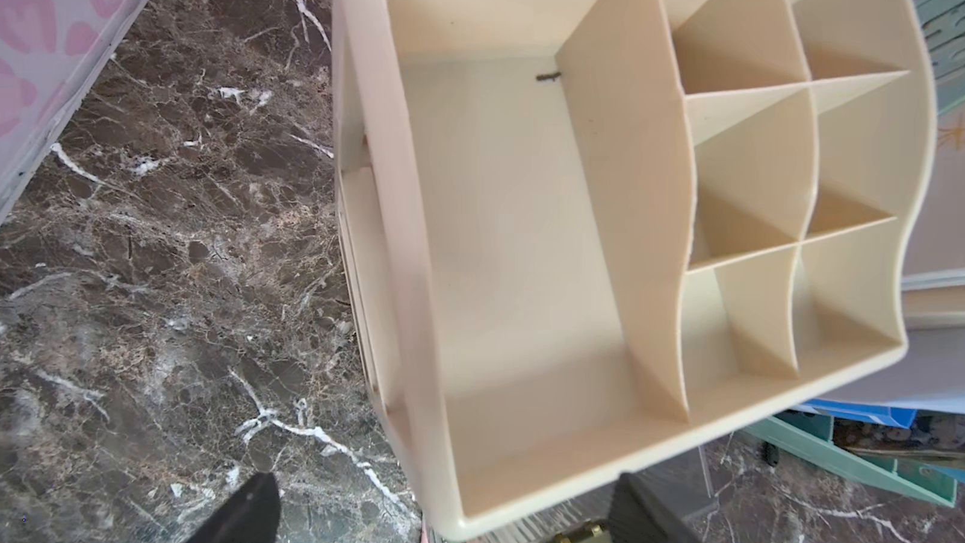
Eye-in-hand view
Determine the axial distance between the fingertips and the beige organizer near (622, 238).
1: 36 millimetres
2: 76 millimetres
2
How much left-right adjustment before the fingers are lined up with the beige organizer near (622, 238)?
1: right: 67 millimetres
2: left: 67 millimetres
1
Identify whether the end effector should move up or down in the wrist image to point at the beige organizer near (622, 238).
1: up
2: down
1
